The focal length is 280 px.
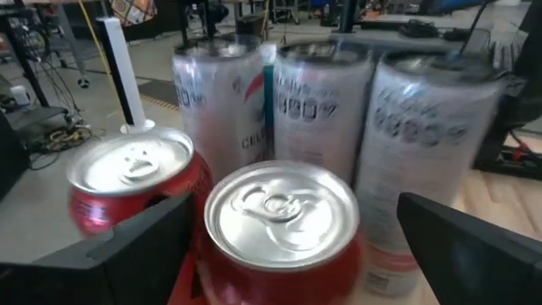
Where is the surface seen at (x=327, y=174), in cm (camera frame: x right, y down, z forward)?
(2.3, 0.9, 11.6)

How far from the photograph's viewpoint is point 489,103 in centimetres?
12.2

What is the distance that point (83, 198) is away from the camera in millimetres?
115

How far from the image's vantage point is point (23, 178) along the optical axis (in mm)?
1997

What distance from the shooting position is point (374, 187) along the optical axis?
162 mm

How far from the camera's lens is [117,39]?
7.262ft

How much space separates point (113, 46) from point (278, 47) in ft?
8.165

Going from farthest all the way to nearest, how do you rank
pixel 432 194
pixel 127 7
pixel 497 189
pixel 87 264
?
pixel 127 7
pixel 497 189
pixel 432 194
pixel 87 264

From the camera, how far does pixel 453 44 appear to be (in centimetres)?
84.1

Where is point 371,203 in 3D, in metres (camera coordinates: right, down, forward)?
(0.059, 0.030, 0.167)

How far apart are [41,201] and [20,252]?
1.399 ft

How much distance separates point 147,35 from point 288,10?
2.511m

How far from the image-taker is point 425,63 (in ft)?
0.453

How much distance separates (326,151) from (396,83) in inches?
2.04

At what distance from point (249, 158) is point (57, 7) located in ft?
14.344

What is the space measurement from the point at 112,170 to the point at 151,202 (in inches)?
1.01

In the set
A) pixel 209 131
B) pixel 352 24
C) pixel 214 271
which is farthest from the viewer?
pixel 352 24

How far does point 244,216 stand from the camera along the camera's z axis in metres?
0.101

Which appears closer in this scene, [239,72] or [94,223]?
[94,223]

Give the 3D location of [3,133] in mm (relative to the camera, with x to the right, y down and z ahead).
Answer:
(-1798, -126, 1891)

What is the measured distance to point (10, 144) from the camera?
195.5 cm

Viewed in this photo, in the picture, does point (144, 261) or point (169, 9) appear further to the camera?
point (169, 9)

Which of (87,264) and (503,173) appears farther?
(503,173)
